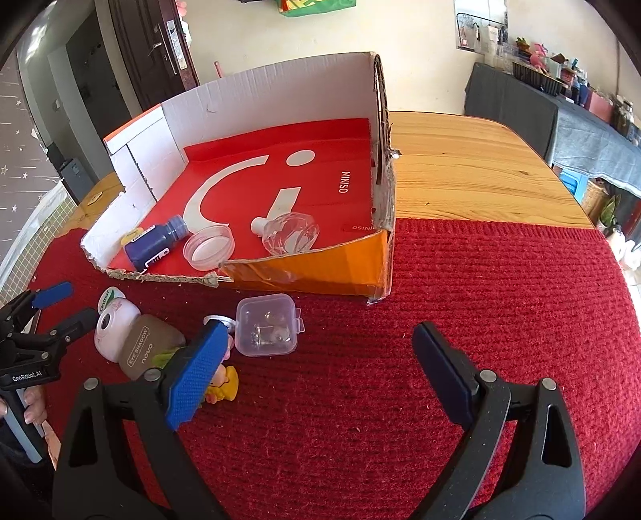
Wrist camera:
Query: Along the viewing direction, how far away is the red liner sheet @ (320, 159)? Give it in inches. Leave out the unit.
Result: 9
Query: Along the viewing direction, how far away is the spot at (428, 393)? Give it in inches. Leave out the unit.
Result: 4
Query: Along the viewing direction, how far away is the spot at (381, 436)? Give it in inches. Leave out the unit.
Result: 3
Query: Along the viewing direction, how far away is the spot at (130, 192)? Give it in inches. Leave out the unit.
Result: 8
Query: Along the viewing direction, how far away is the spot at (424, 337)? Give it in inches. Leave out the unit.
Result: 4
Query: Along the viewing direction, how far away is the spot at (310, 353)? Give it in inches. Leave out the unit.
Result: 5
